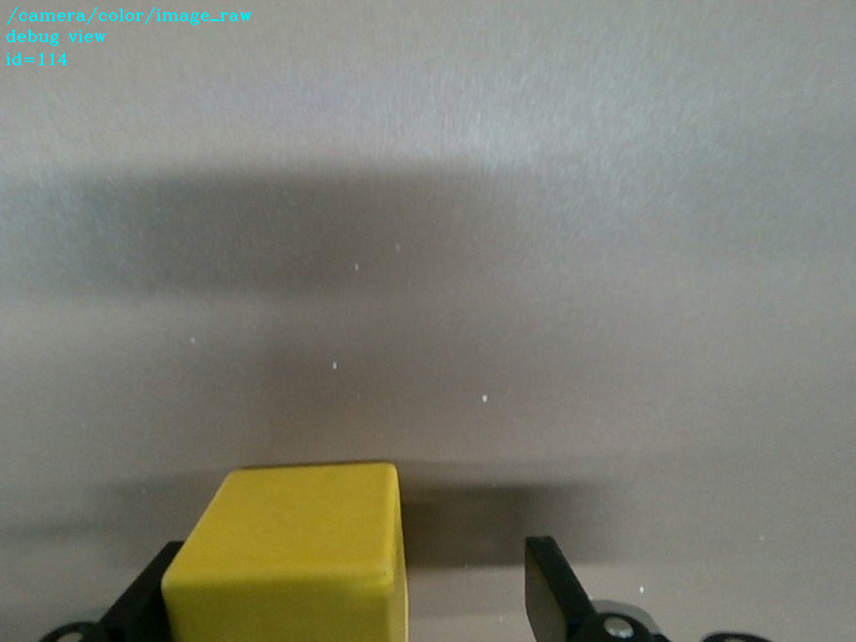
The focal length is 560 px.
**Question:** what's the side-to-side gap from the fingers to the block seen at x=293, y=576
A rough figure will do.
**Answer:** Left by 1 cm.

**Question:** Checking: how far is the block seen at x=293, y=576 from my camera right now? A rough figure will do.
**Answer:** 11 cm.

